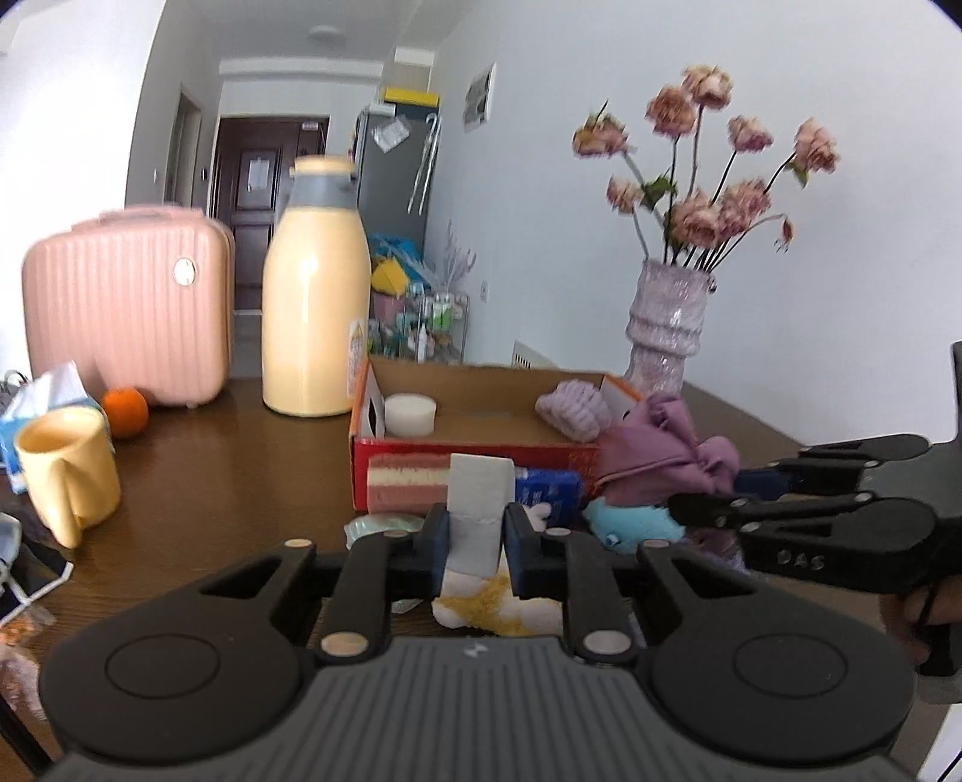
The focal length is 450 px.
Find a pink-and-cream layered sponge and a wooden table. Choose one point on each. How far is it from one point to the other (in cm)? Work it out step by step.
Pink-and-cream layered sponge: at (409, 488), depth ≈ 27.4 cm
Wooden table: at (229, 476), depth ≈ 38.2 cm
Gap in the image plane ≈ 19.8 cm
Depth gap = 38.2 - 27.4 = 10.8 cm
Straight-line distance = sqrt(gap in the image plane^2 + depth gap^2) = sqrt(19.8^2 + 10.8^2) = 22.6 cm
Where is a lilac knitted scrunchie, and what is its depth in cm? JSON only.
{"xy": [573, 412], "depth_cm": 53.2}
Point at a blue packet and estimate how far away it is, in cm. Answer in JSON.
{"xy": [551, 494], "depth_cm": 35.2}
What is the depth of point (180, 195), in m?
3.031
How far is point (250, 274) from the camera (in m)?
4.158
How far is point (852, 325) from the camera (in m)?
0.548
